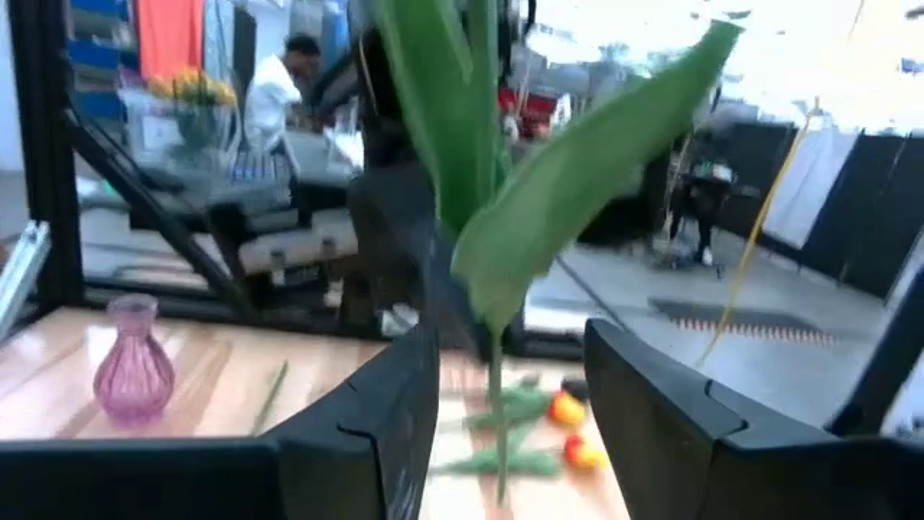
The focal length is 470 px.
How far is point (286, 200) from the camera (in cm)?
18.9
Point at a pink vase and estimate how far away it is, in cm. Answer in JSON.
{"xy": [133, 382], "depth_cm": 40.6}
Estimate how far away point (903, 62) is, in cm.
420.1
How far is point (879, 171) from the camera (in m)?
4.65
